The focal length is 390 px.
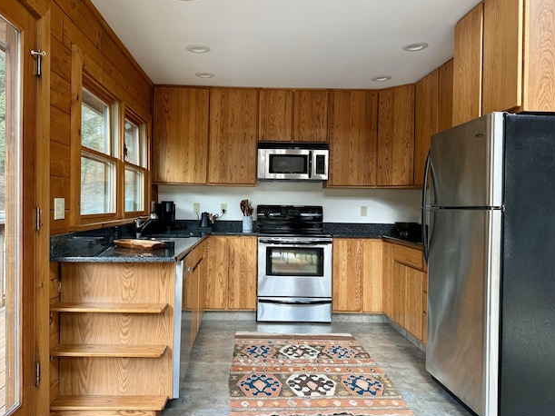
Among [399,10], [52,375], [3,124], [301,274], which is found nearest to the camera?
[3,124]

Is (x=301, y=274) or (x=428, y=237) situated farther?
(x=301, y=274)

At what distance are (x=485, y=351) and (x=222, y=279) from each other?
250cm

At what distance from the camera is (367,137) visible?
396cm

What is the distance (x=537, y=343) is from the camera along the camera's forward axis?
185cm

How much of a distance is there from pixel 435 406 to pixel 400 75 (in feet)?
8.78

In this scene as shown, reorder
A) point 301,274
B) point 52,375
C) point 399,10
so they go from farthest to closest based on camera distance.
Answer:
point 301,274 > point 399,10 > point 52,375

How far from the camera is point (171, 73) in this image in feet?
11.7

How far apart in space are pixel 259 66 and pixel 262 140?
81 centimetres

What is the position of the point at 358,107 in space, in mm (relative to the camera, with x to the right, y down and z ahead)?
(827, -1025, 3951)

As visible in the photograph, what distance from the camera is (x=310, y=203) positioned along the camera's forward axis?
432 centimetres

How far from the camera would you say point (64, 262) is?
201cm

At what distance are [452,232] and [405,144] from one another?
1819 mm

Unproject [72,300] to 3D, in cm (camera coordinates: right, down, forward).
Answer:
(-107, 48, 203)

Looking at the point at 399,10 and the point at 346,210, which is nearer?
the point at 399,10

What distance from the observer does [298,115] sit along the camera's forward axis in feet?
13.0

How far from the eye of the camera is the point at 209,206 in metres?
4.30

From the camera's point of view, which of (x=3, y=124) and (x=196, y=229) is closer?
(x=3, y=124)

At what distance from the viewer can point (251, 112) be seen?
13.0 feet

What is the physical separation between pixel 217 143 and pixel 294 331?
1.98m

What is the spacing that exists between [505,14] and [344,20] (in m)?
0.90

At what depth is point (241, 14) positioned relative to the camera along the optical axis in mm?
2389

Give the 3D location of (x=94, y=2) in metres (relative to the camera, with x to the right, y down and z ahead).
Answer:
(-1.06, -1.20, 2.28)
